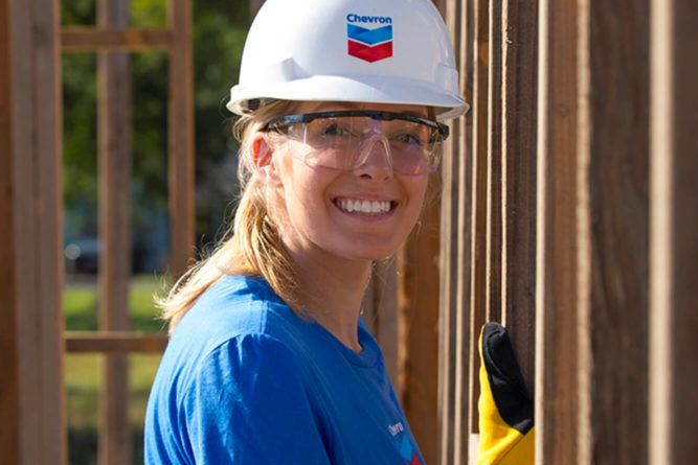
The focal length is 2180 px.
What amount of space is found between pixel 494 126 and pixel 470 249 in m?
1.37

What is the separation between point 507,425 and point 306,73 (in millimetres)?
805

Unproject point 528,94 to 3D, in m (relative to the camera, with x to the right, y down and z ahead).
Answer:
(0.32, -0.25, 3.90)

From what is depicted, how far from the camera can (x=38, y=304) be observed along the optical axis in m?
7.96

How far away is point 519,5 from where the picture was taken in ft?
12.6

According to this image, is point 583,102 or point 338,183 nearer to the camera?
point 583,102

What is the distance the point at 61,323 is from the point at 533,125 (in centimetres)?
433

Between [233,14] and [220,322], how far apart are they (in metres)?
37.5

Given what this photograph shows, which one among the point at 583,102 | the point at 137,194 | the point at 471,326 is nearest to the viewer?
the point at 583,102

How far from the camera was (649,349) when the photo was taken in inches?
74.3

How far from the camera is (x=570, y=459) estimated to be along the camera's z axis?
2559 mm

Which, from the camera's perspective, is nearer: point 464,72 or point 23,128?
point 464,72

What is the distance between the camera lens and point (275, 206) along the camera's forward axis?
4.32 meters

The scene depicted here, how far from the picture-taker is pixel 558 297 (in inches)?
100

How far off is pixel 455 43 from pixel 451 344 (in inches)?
38.7

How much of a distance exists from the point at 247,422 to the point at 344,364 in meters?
0.81

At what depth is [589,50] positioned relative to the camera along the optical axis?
201cm

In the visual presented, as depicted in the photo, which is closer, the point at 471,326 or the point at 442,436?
the point at 471,326

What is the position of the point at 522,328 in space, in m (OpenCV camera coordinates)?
(0.31, 0.17, 3.95)

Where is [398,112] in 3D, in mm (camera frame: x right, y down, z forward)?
(97, -237, 4297)

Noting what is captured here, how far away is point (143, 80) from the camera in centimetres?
4324

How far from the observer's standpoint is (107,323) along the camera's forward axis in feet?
47.2

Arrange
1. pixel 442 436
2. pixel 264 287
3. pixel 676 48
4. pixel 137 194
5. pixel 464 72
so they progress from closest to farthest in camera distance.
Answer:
pixel 676 48 → pixel 264 287 → pixel 464 72 → pixel 442 436 → pixel 137 194
